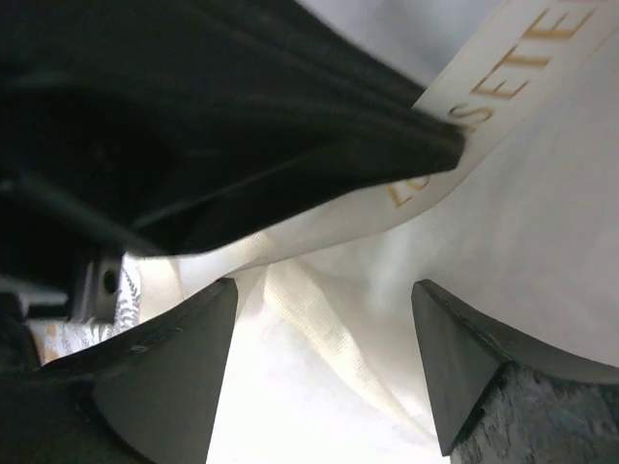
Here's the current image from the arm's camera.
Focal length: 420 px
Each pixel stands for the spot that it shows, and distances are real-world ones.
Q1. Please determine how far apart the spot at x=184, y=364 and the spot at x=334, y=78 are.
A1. The distance is about 7.1 cm.

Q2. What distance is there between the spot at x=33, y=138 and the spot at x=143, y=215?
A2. Estimated: 2.9 cm.

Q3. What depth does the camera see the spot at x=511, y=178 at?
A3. Depth: 12.1 cm.

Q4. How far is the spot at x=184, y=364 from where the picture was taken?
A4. About 9.7 cm.

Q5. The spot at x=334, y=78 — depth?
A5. Roughly 7.9 cm.

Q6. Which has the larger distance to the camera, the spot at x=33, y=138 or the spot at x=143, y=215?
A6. That would be the spot at x=143, y=215.

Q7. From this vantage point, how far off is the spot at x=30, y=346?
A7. It's about 46.9 cm away.

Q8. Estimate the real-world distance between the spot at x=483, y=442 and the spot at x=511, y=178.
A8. Just about 7.5 cm.

